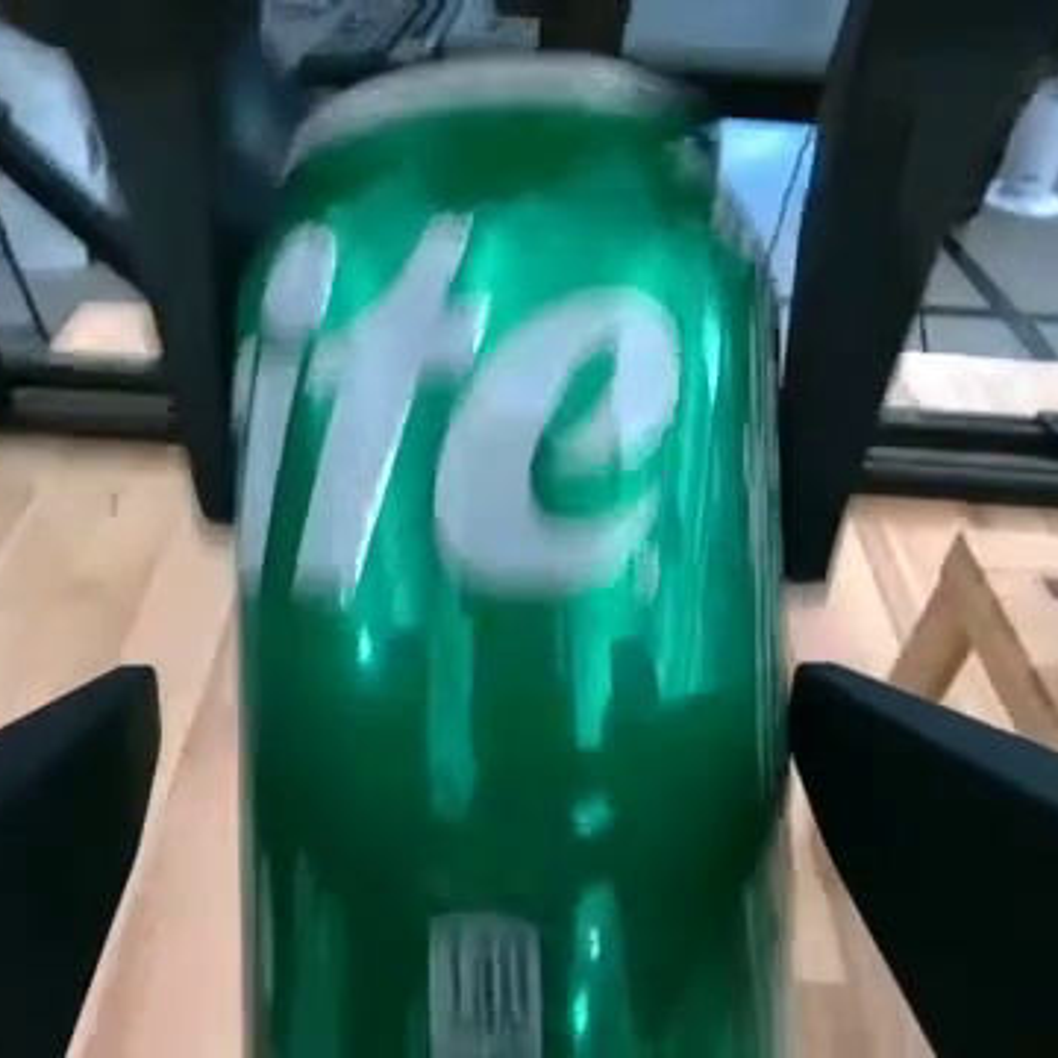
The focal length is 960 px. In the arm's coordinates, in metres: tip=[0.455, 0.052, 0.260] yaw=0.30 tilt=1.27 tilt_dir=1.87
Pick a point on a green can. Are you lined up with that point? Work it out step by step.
Green can: at (509, 533)
Spot straight below the gripper: (489, 698)
Gap right in the picture: about 0.000 m
Gap up in the picture: about -0.004 m
Picture right, in the arm's axes = (cos(yaw), sin(yaw)) = (cos(0.30), sin(0.30)) = (0.955, 0.296)
Picture up, in the arm's axes = (-sin(yaw), cos(yaw)) = (-0.296, 0.955)
Move = gap right * picture right + gap up * picture up = 0.000 * (0.955, 0.296) + (-0.004) * (-0.296, 0.955) = (0.001, -0.004) m
Goal = tip + move = (0.455, 0.052) + (0.001, -0.004) = (0.456, 0.048) m
Length of the move = sqrt(0.001^2 + (-0.004)^2) = 0.004 m
Lined up (within 0.02 m)? 0.004 < 0.02, so yes
